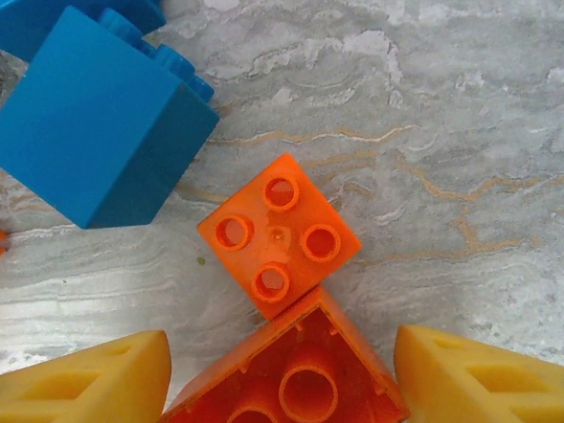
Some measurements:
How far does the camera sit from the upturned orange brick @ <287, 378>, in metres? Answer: Roughly 0.084m.
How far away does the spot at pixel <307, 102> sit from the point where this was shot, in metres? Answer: Roughly 0.105m.
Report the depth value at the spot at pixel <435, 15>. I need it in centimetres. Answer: Roughly 10.2cm.
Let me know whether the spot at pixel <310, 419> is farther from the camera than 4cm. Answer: Yes.
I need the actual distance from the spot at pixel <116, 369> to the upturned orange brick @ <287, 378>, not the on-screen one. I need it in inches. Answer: Roughly 1.4in.
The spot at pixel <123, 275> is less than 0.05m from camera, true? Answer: No.
